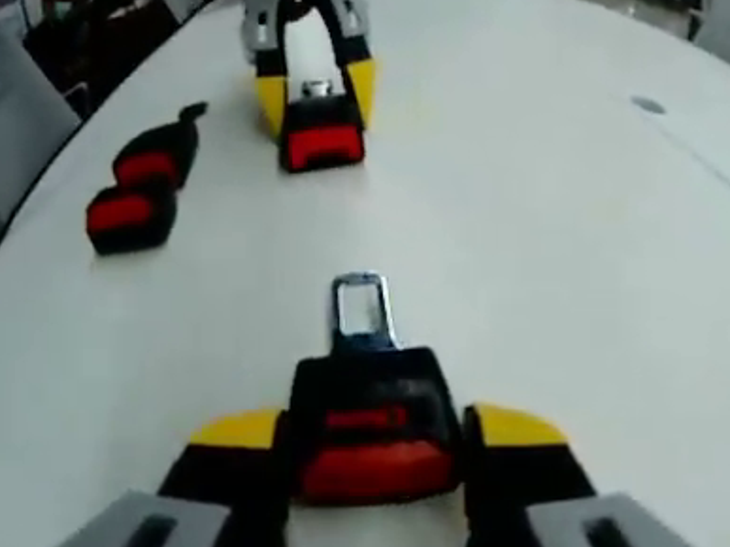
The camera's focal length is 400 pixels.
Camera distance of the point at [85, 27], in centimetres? ~91.8 centimetres
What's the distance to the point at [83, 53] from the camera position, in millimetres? ~967 millimetres
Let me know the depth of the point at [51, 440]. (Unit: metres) ~0.122 metres
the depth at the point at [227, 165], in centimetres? ~25.6 centimetres
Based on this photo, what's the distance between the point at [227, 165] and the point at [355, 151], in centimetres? ~9.3 centimetres
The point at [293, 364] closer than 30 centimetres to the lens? Yes
